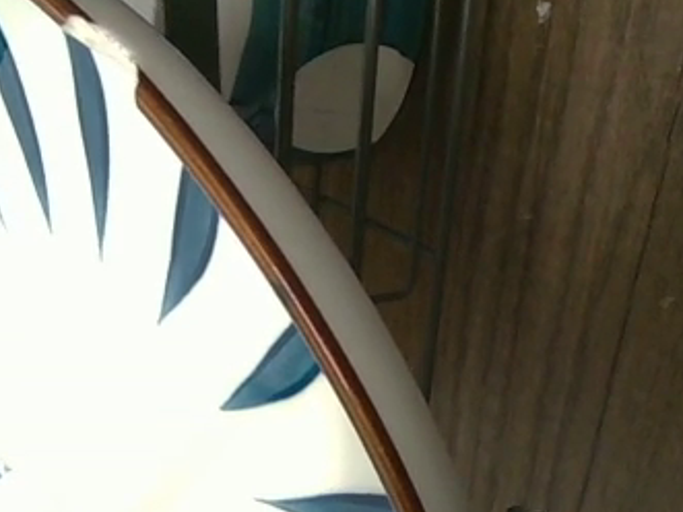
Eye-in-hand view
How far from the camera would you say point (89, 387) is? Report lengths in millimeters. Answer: 164 mm
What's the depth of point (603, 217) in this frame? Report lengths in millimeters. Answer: 206 mm
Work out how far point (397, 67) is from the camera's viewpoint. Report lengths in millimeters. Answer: 224 mm
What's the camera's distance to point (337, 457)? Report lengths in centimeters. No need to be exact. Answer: 11 cm
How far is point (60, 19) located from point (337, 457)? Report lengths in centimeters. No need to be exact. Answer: 6 cm
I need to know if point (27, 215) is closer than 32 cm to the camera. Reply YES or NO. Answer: YES
